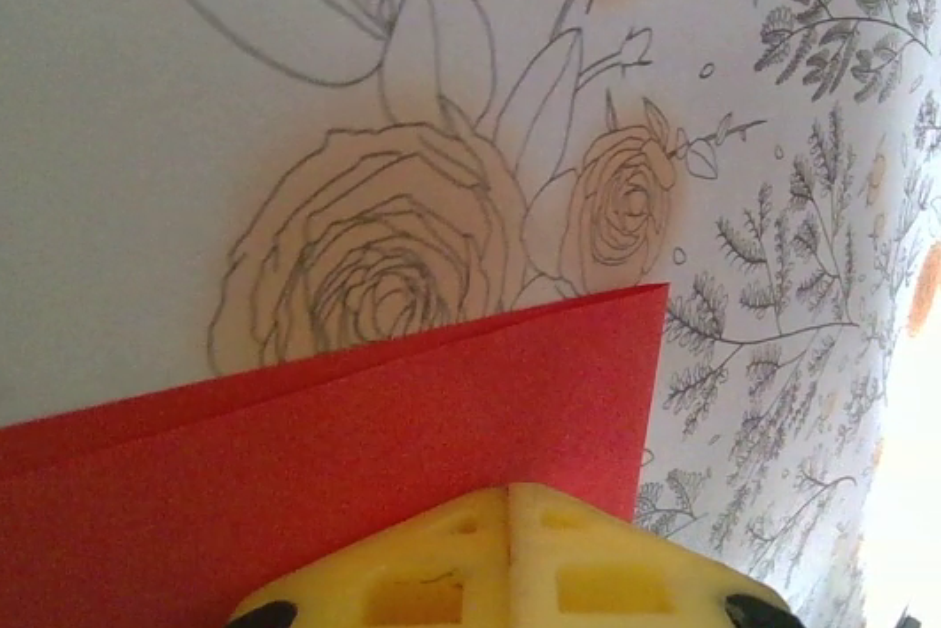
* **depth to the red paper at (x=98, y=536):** 5.6 cm.
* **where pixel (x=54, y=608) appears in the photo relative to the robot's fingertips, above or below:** Below.
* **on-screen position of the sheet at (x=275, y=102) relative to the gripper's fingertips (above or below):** Above.
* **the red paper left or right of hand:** Left.
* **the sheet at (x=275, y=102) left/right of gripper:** Left.
